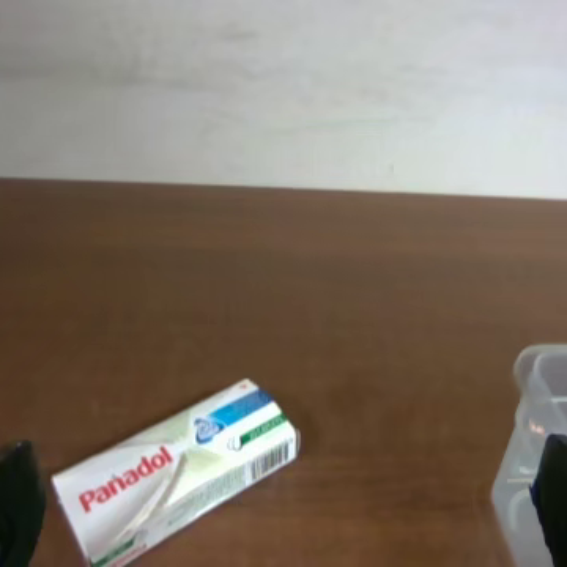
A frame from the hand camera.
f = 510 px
Does the white Panadol box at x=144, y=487 appear on the left or right relative to the tool tip?
Left

